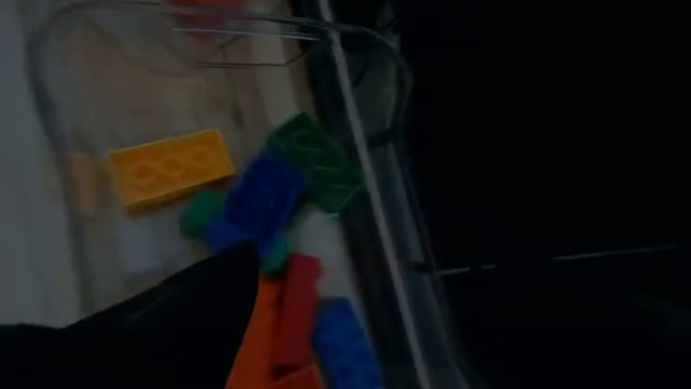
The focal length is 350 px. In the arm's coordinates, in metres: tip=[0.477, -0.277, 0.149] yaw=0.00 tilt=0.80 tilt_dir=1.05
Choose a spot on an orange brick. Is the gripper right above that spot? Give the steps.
Orange brick: at (159, 169)
Spot straight below the gripper: (275, 280)
Error right in the picture ≈ -0.072 m
Error up in the picture ≈ 0.058 m
Picture right, in the arm's axes = (cos(yaw), sin(yaw)) = (cos(0.00), sin(0.00)) = (1.000, 0.000)
Picture up, in the arm's axes = (-sin(yaw), cos(yaw)) = (0.000, 1.000)
Move = error right × picture right + error up × picture up = -0.072 × (1.000, 0.000) + 0.058 × (0.000, 1.000) = (-0.072, 0.058) m
New position = tip + move = (0.477, -0.277) + (-0.072, 0.058) = (0.405, -0.219) m
Length of the move = √((-0.072)² + 0.058²) = 0.092 m
Lined up (within 0.02 m)? 0.092 ≥ 0.02, so no
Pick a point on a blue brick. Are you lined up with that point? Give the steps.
Blue brick: at (341, 346)
Spot straight below the gripper: (275, 280)
Error right in the picture ≈ 0.046 m
Error up in the picture ≈ -0.038 m
Picture right, in the arm's axes = (cos(yaw), sin(yaw)) = (cos(0.00), sin(0.00)) = (1.000, 0.000)
Picture up, in the arm's axes = (-sin(yaw), cos(yaw)) = (0.000, 1.000)
Move = error right × picture right + error up × picture up = 0.046 × (1.000, 0.000) + (-0.038) × (0.000, 1.000) = (0.046, -0.038) m
New position = tip + move = (0.477, -0.277) + (0.046, -0.038) = (0.523, -0.315) m
Length of the move = √(0.046² + (-0.038)²) = 0.060 m
Lined up (within 0.02 m)? 0.060 ≥ 0.02, so no
